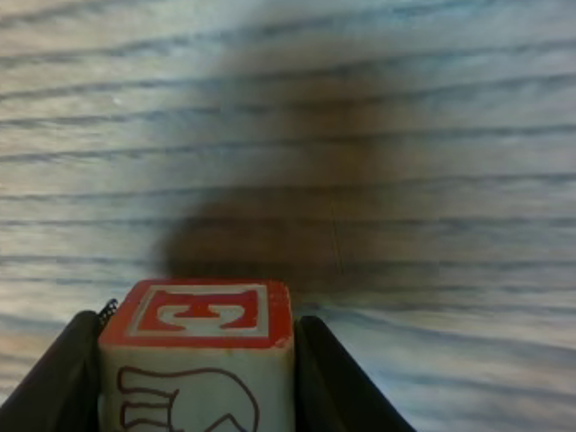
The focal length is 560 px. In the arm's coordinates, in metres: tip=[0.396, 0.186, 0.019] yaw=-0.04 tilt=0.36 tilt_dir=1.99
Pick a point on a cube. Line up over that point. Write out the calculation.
Cube: at (195, 340)
Spot straight below the gripper: (214, 346)
Error right in the image ~ 0.000 m
Error up in the image ~ 0.007 m
Image right, in the arm's axes = (cos(yaw), sin(yaw)) = (cos(-0.04), sin(-0.04)) = (0.999, -0.040)
Image up, in the arm's axes = (-sin(yaw), cos(yaw)) = (0.040, 0.999)
Move = error right * image right + error up * image up = 0.000 * (0.999, -0.040) + 0.007 * (0.040, 0.999) = (0.000, 0.007) m
New position = tip + move = (0.396, 0.186) + (0.000, 0.007) = (0.396, 0.193) m
Length of the move = sqrt(0.000**2 + 0.007**2) = 0.007 m
Lined up already (within 0.02 m)? 0.007 < 0.02, so yes
